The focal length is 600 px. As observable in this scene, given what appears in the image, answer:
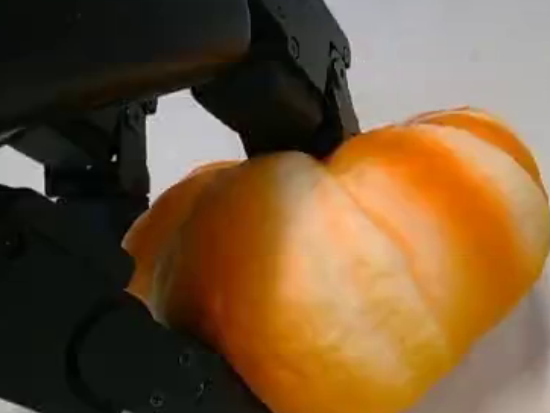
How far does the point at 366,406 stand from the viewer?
0.12 m

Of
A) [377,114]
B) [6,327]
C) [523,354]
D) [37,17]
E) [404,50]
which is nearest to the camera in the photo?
[37,17]

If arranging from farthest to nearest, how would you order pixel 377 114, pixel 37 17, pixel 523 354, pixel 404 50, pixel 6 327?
pixel 404 50 > pixel 377 114 > pixel 523 354 > pixel 6 327 > pixel 37 17

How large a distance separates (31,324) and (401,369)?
68 mm

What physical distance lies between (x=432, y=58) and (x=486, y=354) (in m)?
0.20

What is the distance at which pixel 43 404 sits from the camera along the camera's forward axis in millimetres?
85

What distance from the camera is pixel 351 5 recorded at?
0.41 meters

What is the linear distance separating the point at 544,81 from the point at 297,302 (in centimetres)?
22.2

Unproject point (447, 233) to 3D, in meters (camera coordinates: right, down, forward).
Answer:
(0.035, 0.005, 0.122)

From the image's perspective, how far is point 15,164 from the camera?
0.34 m

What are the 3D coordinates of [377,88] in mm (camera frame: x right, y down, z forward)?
(52, -61, 310)

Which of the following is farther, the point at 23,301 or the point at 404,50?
the point at 404,50

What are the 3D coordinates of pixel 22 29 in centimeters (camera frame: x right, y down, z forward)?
(-2.6, -1.8, 6.0)

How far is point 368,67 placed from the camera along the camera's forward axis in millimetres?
332

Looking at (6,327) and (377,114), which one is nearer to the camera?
(6,327)

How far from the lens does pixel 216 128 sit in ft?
1.04

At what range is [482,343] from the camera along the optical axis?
6.62 inches

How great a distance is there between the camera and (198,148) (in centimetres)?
30.1

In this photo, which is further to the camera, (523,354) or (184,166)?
(184,166)

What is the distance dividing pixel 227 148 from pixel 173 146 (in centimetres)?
3.1

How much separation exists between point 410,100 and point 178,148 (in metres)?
0.12

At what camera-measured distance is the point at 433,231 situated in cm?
12.1

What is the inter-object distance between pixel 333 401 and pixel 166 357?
35 millimetres
